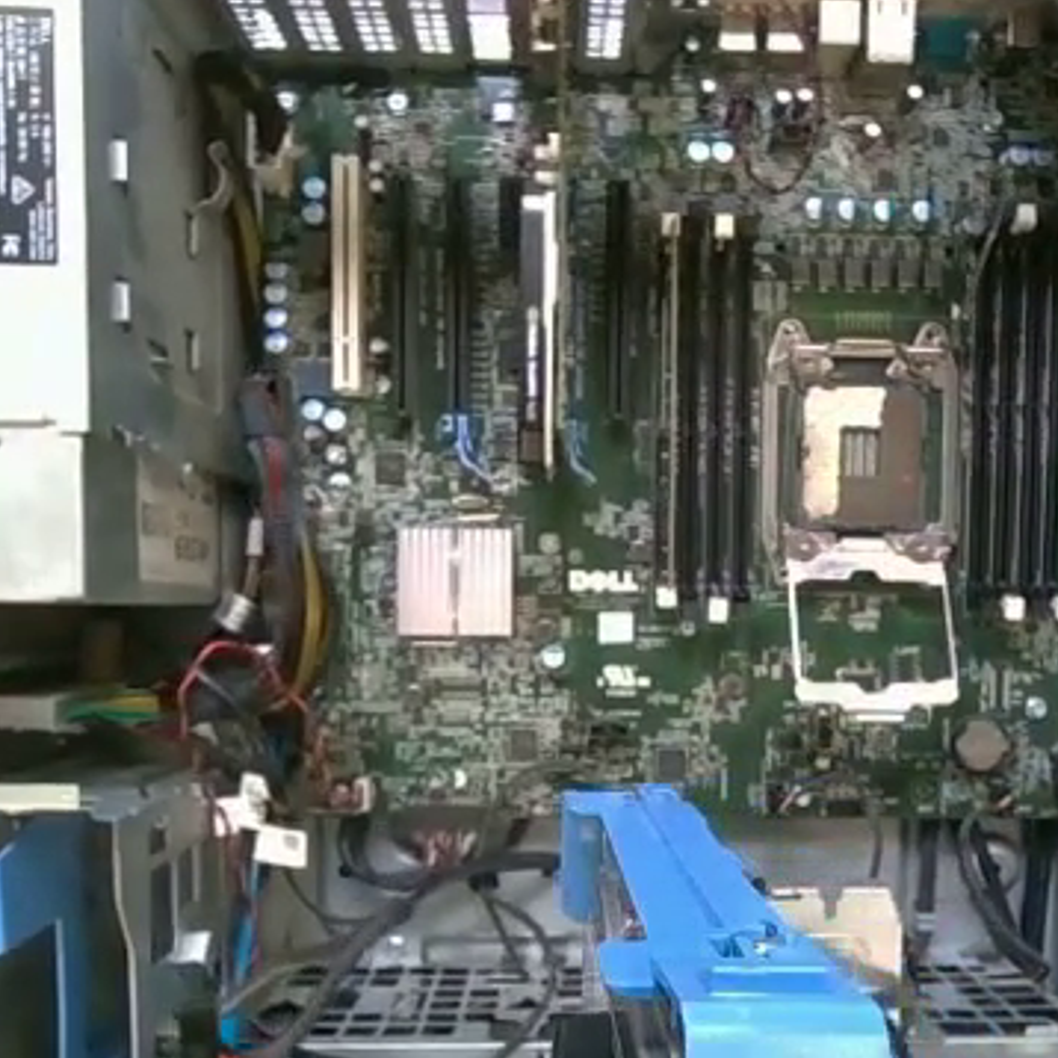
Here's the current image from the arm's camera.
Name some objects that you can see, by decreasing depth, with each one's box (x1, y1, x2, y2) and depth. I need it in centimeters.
- black cable: [1020, 825, 1055, 952], 48.4 cm
- black cable: [958, 819, 1052, 981], 48.4 cm
- black cable: [913, 819, 943, 919], 48.3 cm
- black RAM slot: [1005, 236, 1040, 591], 45.5 cm
- black RAM slot: [963, 251, 996, 591], 45.2 cm
- black RAM slot: [981, 236, 1014, 591], 45.1 cm
- black RAM slot: [697, 213, 730, 597], 44.7 cm
- black RAM slot: [603, 180, 638, 420], 44.0 cm
- black RAM slot: [724, 222, 757, 600], 44.0 cm
- black RAM slot: [443, 177, 476, 414], 43.8 cm
- black RAM slot: [674, 213, 703, 600], 43.6 cm
- black RAM slot: [387, 174, 423, 423], 43.3 cm

